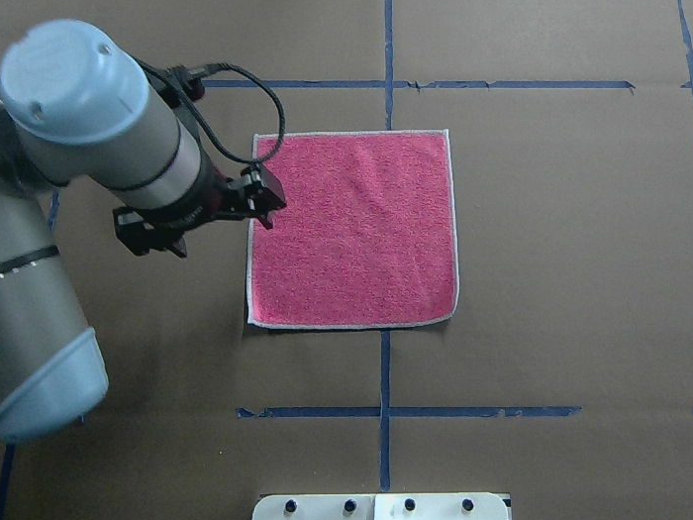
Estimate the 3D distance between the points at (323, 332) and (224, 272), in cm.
13.8
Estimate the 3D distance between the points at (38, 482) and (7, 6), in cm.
60.5
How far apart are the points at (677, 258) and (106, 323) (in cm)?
66.7
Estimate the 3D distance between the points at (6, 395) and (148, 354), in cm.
35.0
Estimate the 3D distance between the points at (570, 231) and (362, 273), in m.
0.253
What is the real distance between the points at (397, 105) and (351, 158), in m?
0.095
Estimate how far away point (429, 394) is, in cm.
76.4
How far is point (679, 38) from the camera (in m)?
0.929
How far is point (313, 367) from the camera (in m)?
0.769
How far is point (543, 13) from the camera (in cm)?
93.6
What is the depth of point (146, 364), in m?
0.770
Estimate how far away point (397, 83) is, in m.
0.900
